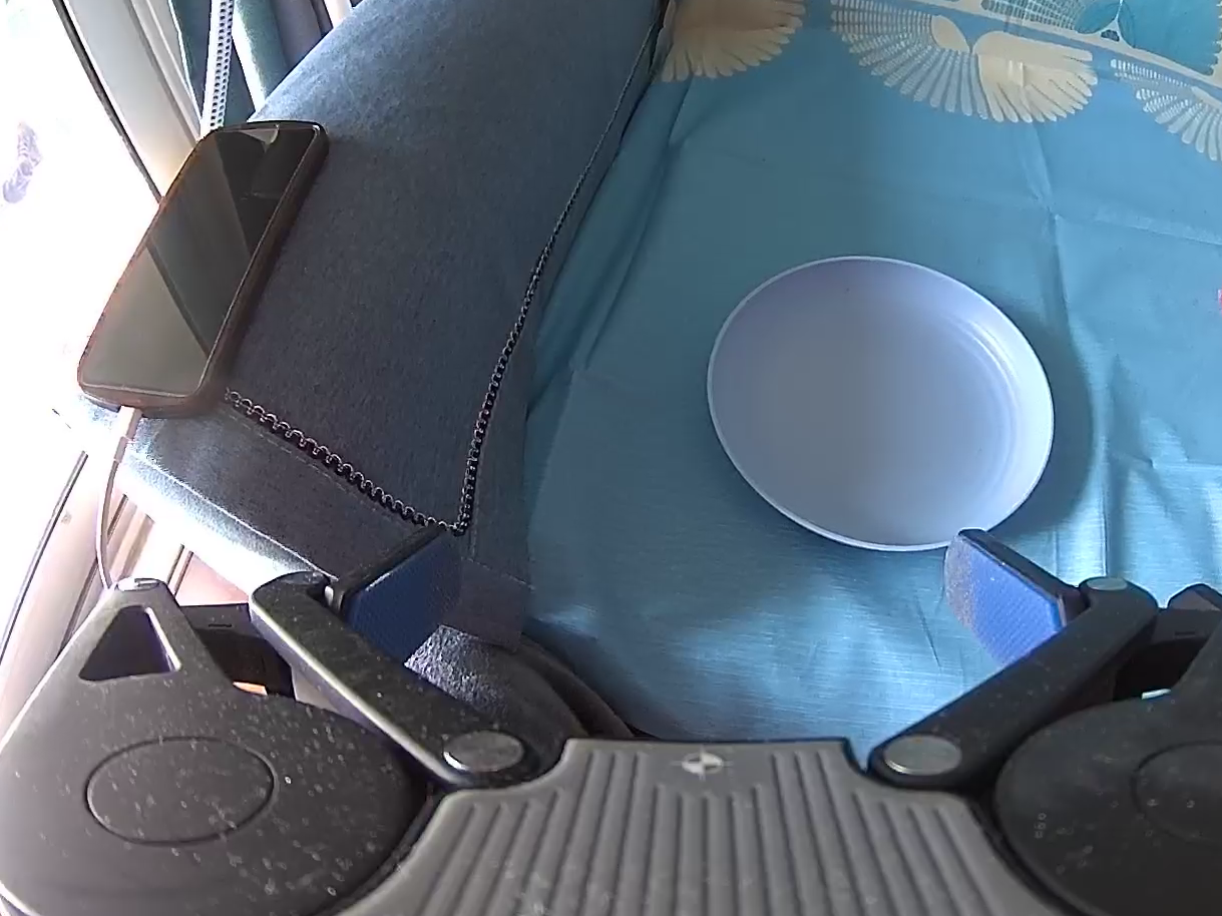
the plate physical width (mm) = 194
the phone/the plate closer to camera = phone
